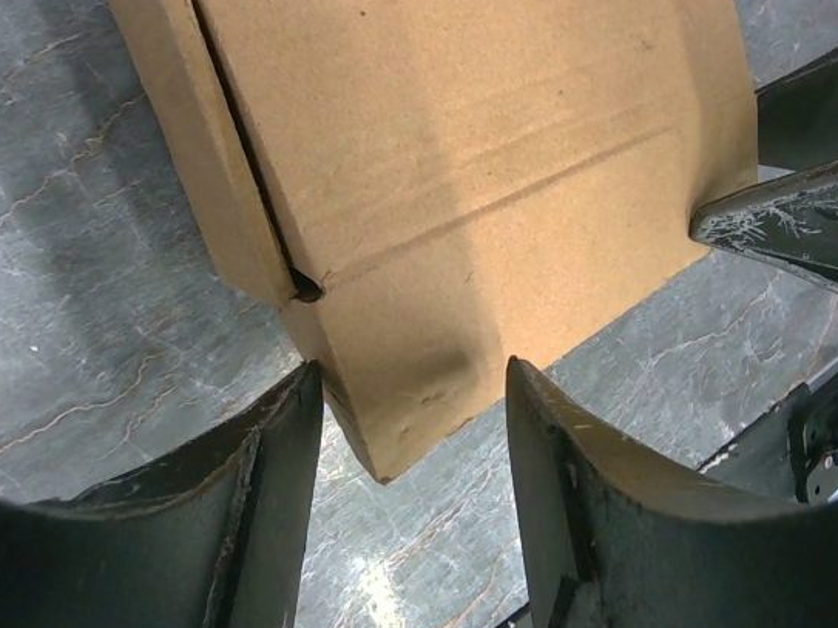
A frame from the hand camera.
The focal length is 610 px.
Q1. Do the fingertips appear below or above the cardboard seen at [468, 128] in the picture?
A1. below

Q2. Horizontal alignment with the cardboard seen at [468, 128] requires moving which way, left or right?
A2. right

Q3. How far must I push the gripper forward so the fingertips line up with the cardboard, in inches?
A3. 1.7

